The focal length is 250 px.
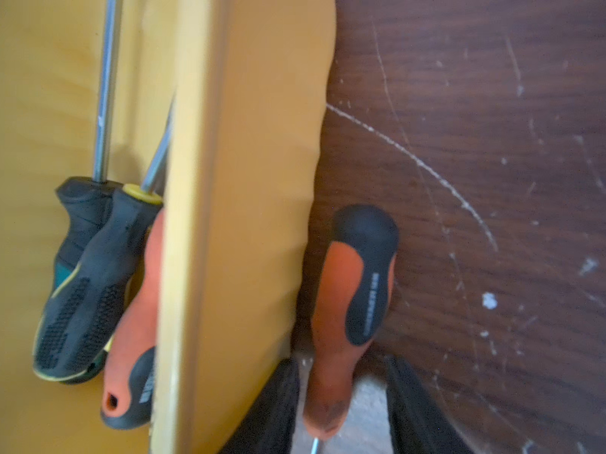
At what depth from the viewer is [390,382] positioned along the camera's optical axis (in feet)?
0.28

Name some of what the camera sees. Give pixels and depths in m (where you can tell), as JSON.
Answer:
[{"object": "yellow storage box", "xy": [255, 196]}, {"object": "orange-and-black screwdriver", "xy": [350, 283], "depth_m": 0.077}]

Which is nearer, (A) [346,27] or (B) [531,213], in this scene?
(B) [531,213]

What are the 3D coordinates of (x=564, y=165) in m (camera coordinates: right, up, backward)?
(0.078, 0.017, -0.068)

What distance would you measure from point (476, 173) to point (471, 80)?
29 millimetres

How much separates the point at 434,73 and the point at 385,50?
0.02 m

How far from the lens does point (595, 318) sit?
0.07 metres

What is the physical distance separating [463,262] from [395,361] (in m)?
0.04

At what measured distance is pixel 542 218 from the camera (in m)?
0.07

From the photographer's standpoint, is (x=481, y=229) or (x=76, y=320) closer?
(x=481, y=229)

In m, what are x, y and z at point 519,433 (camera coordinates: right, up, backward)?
(0.072, -0.064, -0.076)

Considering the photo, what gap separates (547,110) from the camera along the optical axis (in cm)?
6.9

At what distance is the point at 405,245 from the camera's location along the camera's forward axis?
3.57 inches

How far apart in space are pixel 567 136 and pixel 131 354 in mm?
170

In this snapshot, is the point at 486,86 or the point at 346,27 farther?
the point at 346,27

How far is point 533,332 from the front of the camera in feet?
0.24

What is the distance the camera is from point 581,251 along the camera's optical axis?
0.07m

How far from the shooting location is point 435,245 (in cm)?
8.6
